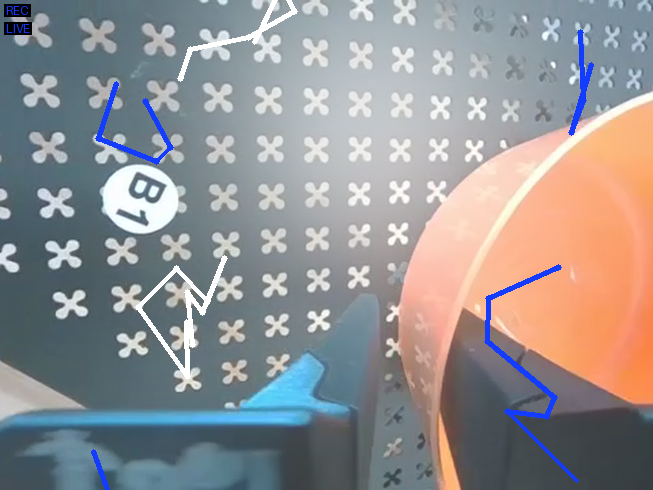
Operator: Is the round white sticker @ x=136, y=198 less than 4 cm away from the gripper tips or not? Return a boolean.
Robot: False
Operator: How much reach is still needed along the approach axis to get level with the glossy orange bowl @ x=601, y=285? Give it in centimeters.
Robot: About 3 cm.
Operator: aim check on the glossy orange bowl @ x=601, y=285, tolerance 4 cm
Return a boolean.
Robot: False
